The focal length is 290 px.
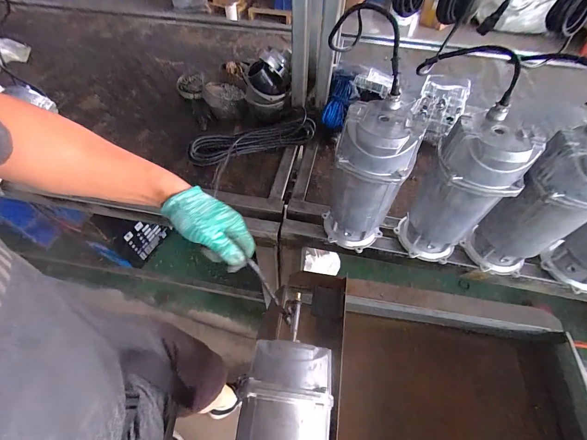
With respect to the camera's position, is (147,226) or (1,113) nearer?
(1,113)

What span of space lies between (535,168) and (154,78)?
1.247 meters

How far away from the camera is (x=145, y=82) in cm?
114.8

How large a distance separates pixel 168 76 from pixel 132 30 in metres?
0.575

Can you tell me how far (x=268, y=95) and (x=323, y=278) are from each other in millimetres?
542

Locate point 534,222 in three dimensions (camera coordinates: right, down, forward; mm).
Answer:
(412, 4, 489)

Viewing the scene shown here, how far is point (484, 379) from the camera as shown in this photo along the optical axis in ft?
2.071

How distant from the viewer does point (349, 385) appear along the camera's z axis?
0.743m

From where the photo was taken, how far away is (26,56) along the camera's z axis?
1111 mm

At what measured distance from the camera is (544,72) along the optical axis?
1014 mm

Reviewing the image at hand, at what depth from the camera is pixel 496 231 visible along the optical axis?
566 millimetres

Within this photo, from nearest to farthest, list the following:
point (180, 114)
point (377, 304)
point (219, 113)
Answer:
1. point (377, 304)
2. point (219, 113)
3. point (180, 114)

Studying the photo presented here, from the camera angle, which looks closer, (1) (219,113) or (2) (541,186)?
(2) (541,186)

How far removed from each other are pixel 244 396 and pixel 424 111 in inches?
35.20

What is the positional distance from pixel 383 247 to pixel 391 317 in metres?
0.159

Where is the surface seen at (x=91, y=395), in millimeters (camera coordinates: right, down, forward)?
(-185, 161, 263)

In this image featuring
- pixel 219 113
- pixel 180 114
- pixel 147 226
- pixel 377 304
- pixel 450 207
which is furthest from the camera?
pixel 147 226

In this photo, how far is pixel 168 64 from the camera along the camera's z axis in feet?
3.690

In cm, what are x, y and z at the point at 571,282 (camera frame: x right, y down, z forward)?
(58.5, 13.2, 60.4)

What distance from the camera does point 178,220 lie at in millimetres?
374

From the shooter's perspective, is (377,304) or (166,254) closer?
(377,304)

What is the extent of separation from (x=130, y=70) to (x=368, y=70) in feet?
3.273

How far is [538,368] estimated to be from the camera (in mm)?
580
